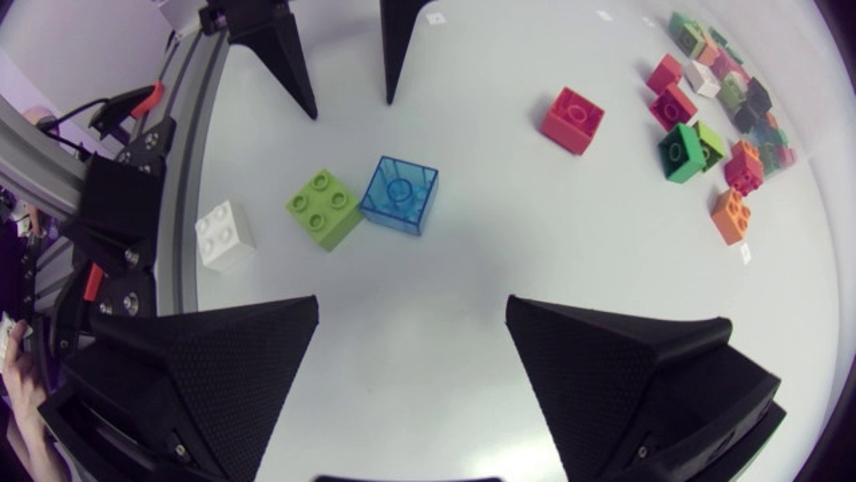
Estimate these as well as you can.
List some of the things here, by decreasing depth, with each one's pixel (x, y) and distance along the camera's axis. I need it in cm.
red toy block: [571, 121]; 16.2 cm
lime green toy block: [327, 210]; 15.5 cm
blue transparent toy block: [400, 194]; 15.2 cm
white toy block: [224, 236]; 15.2 cm

